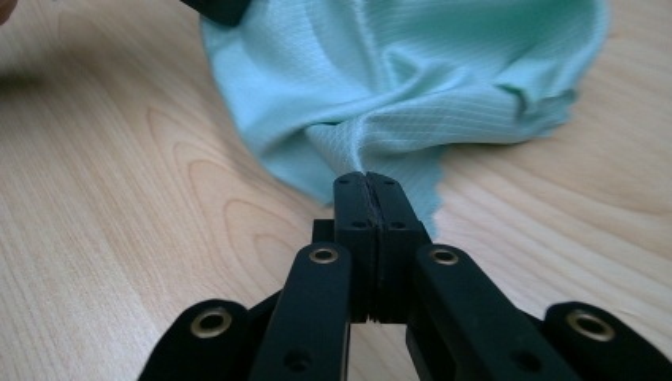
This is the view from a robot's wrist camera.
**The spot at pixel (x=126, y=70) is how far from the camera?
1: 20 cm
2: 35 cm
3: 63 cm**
1

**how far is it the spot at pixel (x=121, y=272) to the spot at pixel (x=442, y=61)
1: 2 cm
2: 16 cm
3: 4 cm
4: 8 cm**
2

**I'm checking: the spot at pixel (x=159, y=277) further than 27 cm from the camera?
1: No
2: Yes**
1

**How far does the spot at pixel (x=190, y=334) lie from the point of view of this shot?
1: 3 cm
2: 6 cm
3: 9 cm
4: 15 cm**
2

